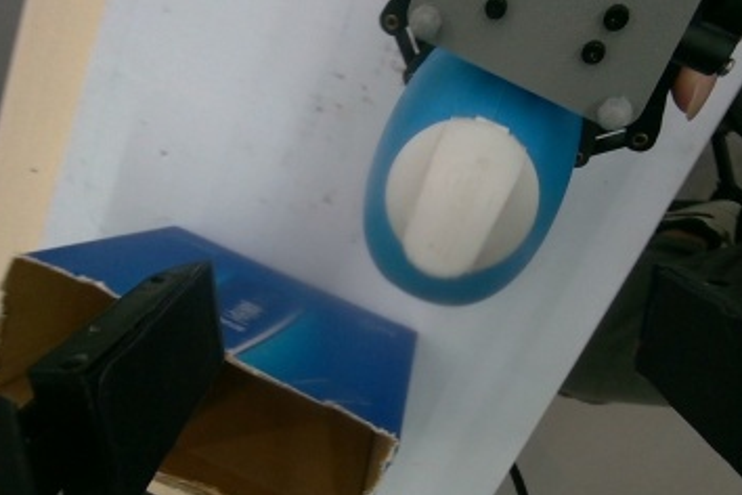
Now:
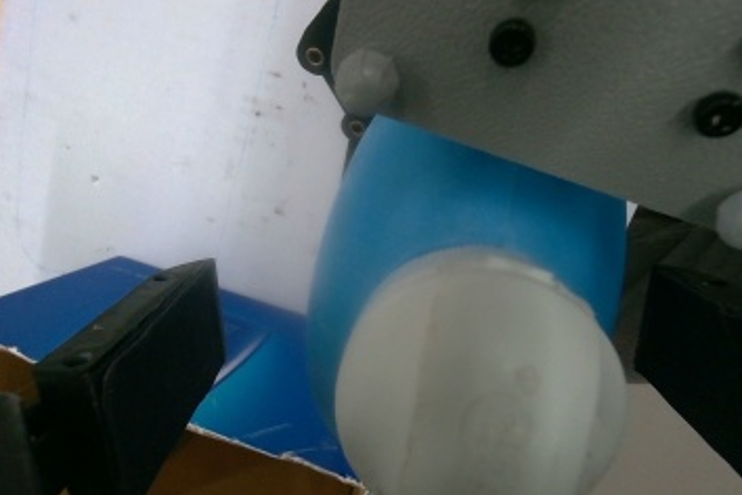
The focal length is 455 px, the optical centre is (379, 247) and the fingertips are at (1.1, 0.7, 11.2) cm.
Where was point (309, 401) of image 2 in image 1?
[341, 364]
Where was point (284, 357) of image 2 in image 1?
[318, 329]
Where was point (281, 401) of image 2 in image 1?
[322, 361]
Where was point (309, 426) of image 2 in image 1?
[344, 383]
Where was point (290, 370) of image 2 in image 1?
[327, 338]
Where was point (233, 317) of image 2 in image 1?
[275, 289]
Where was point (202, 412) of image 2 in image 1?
[255, 358]
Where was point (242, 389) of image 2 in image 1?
[287, 346]
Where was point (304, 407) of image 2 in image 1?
[338, 368]
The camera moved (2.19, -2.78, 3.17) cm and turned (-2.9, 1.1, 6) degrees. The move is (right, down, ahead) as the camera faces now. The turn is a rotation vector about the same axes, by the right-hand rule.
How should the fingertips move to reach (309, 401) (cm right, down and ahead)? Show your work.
In image 1: (341, 364)
Lens distortion: small
Corrected for the turn = (341, 364) rotated by (2.9, -1.1, -6) degrees = (344, 344)
Disparity in y = 344 - 401 = -57 px
Pixels from centre = 344 - 247 = 97 px
Depth = (focal length * move down - pixels from centre * move ahead) / disparity = (455 * (-2.78) - 97 * 3.17) / (-57) = (-1264.9 - 307.49) / (-57) = -1572.39 / (-57) = 27.6 cm
Right of the camera = (x - centre x) * depth / focal length = (309 - 379) * 27.6 / 455 = -4.2 cm
Down from the camera = (y - centre y) * depth / focal length = (401 - 247) * 27.6 / 455 = 9.3 cm
Offset = (right, down, depth) - fingertips = (-4.2, 9.3, 27.6) - (1.1, 0.7, 11.2) = (-5.3, 8.6, 16.4) cm
Between the fingers? no
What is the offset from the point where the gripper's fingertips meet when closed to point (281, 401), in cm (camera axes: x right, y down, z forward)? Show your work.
In image 1: (322, 361)
Lens distortion: small
Corrected for the turn = (322, 361) rotated by (2.9, -1.1, -6) degrees = (325, 343)
Disparity in y = 343 - 401 = -58 px
Pixels from centre = 343 - 247 = 96 px
Depth = (focal length * move down - pixels from centre * move ahead) / disparity = (455 * (-2.78) - 96 * 3.17) / (-58) = (-1264.9 - 304.32) / (-58) = -1569.22 / (-58) = 27.1 cm
Right of the camera = (x - centre x) * depth / focal length = (281 - 379) * 27.1 / 455 = -5.8 cm
Down from the camera = (y - centre y) * depth / focal length = (401 - 247) * 27.1 / 455 = 9.2 cm
Offset = (right, down, depth) - fingertips = (-5.8, 9.2, 27.1) - (1.1, 0.7, 11.2) = (-6.9, 8.5, 15.9) cm
Between the fingers? no
